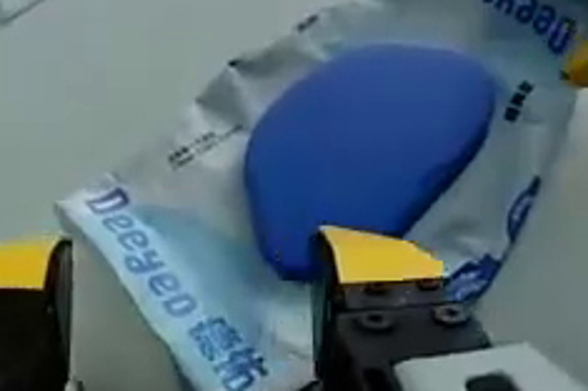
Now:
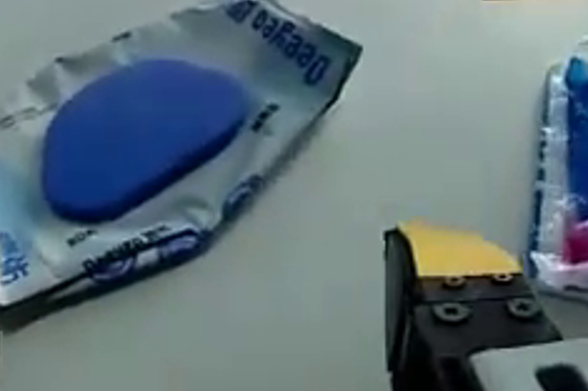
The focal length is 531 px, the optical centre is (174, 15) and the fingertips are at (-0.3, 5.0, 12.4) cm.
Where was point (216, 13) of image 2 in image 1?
out of view
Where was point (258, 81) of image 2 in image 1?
[495, 57]
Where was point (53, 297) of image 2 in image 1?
out of view
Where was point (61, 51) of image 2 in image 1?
[229, 53]
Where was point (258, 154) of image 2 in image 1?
[528, 149]
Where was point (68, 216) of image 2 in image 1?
[305, 278]
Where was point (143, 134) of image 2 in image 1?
[376, 145]
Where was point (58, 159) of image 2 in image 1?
[271, 198]
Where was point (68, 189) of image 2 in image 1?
[295, 238]
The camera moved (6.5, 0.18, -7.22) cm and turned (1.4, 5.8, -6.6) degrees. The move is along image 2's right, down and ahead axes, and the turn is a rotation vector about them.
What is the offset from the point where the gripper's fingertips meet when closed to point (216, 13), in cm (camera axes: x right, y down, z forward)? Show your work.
Match in image 1: out of view, so can't triangulate
Depth ≈ 31.0 cm
Right of the camera = (x − centre x) × depth / focal length = (216 − 174) × 31.0 / 531 = 2.5 cm
Down from the camera = (y − centre y) × depth / focal length = (13 − 15) × 31.0 / 531 = -0.1 cm
From the fingertips = (right, down, depth) − fingertips = (2.5, -0.1, 31.0) − (-0.3, 5.0, 12.4) = (2.8, -5.1, 18.6) cm
If I closed now, would that point be between the fingertips? no
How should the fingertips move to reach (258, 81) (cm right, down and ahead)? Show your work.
Match in image 1: (495, 57)
Lens distortion: too large to triangulate
Depth ≈ 27.3 cm
Right of the camera = (x − centre x) × depth / focal length = (258 − 174) × 27.3 / 531 = 4.3 cm
Down from the camera = (y − centre y) × depth / focal length = (81 − 15) × 27.3 / 531 = 3.4 cm
From the fingertips = (right, down, depth) − fingertips = (4.3, 3.4, 27.3) − (-0.3, 5.0, 12.4) = (4.6, -1.6, 14.9) cm
If I closed now, would that point be between the fingertips? no
